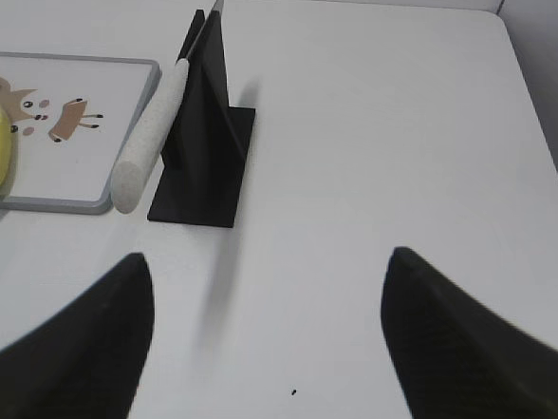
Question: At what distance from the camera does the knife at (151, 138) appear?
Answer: About 28.3cm.

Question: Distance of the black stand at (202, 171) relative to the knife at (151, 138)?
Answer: About 12.8cm.

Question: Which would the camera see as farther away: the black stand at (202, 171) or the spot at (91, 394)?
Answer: The black stand at (202, 171).

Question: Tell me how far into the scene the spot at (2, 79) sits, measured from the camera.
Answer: About 52.5cm.

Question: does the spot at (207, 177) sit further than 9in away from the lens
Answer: Yes.

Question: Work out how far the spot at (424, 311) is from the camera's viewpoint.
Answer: About 9.7cm.

